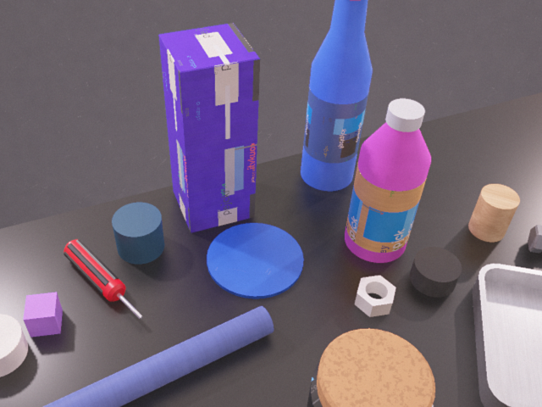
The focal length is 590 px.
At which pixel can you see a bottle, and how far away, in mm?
(388, 185), 523 mm

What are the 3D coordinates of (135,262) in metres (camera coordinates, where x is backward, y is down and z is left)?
(-0.574, 0.057, 0.132)

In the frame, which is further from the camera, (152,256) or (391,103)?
(152,256)

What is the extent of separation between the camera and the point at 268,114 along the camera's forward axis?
185.3 cm

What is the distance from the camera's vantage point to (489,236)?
61.4 centimetres

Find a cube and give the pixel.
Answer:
[42,315]

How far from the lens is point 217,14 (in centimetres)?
232.5

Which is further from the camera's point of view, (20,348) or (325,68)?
(325,68)

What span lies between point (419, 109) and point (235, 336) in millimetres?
244

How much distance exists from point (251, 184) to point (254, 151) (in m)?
0.042

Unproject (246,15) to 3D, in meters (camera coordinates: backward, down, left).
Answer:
(-2.329, -0.735, 0.098)

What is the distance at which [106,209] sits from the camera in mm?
628

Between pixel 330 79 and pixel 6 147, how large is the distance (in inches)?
54.21

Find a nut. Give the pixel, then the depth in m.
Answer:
(373, 303), 0.533 m

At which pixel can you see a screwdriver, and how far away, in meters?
(96, 273), 0.538 meters

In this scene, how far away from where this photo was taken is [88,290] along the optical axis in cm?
55.0

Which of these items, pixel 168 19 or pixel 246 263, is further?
pixel 168 19

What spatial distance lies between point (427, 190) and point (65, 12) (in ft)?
6.646

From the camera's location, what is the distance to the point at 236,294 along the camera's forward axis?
0.552m

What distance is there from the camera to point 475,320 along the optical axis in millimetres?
542

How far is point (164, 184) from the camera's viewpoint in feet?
5.233
